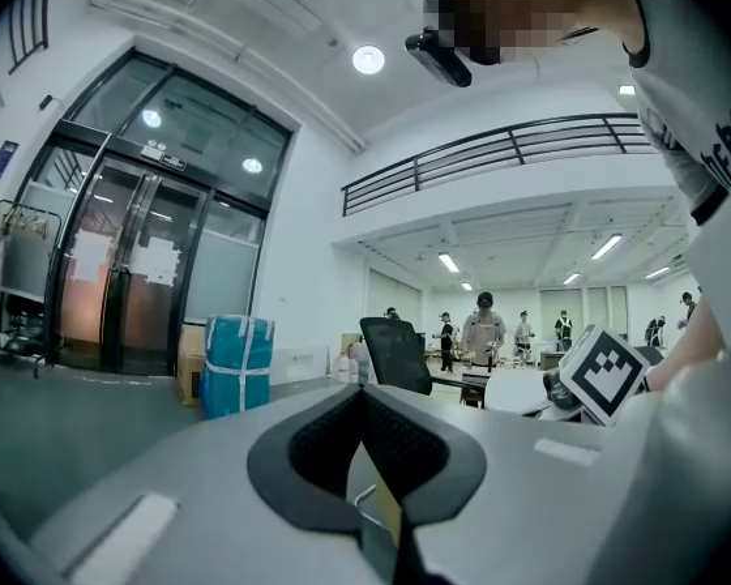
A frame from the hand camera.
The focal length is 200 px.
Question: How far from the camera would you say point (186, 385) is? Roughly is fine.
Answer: 4 ft.

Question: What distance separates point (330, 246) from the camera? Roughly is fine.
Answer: 11 ft.

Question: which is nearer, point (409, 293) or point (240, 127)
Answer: Point (240, 127).

